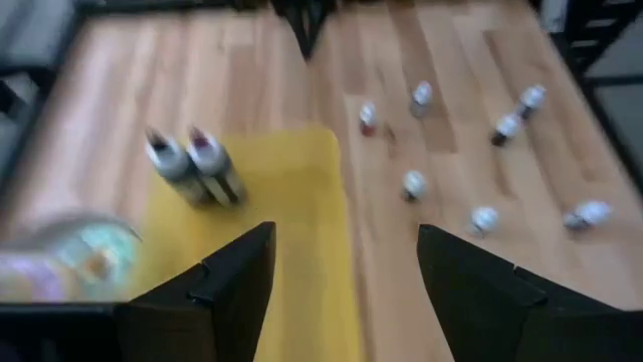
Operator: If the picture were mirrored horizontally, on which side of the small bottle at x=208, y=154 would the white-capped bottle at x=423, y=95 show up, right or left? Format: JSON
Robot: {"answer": "left"}
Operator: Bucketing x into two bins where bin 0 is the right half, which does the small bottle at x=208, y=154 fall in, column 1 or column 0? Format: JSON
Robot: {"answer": "column 1"}
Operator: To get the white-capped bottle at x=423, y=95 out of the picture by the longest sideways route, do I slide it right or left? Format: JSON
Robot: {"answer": "left"}
